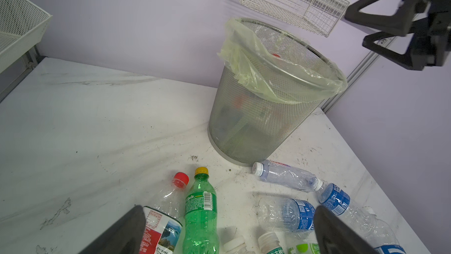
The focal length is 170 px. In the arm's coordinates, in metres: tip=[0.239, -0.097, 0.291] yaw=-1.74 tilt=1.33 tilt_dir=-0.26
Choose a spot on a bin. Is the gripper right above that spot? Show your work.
Bin: pixel (254, 123)
Spot straight below the gripper: below the image
Offset right in the image ≈ 0.100 m
Offset up in the image ≈ 0.226 m
Image right, in the arm's axes = (cos(yaw), sin(yaw)) = (cos(-1.74), sin(-1.74)) = (-0.168, -0.986)
Image up, in the arm's axes = (-sin(yaw), cos(yaw)) = (0.986, -0.168)
Move = offset right · image right + offset up · image up = 0.100 · (-0.168, -0.986) + 0.226 · (0.986, -0.168) = (0.206, -0.137) m
Goal = tip + move = (0.239, -0.097) + (0.206, -0.137) = (0.445, -0.234) m
Length of the move = √(0.206² + (-0.137)²) = 0.247 m
Lined up (within 0.02 m)? 0.247 ≥ 0.02, so no
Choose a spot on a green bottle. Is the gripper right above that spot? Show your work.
Green bottle: pixel (200, 221)
Spot straight below the gripper: below the image
Offset right in the image ≈ 0.027 m
Offset up in the image ≈ 0.074 m
Image right, in the arm's axes = (cos(yaw), sin(yaw)) = (cos(-1.74), sin(-1.74)) = (-0.168, -0.986)
Image up, in the arm's axes = (-sin(yaw), cos(yaw)) = (0.986, -0.168)
Move = offset right · image right + offset up · image up = 0.027 · (-0.168, -0.986) + 0.074 · (0.986, -0.168) = (0.068, -0.039) m
Goal = tip + move = (0.239, -0.097) + (0.068, -0.039) = (0.307, -0.136) m
Length of the move = √(0.068² + (-0.039)²) = 0.078 m
Lined up (within 0.02 m)? 0.078 ≥ 0.02, so no
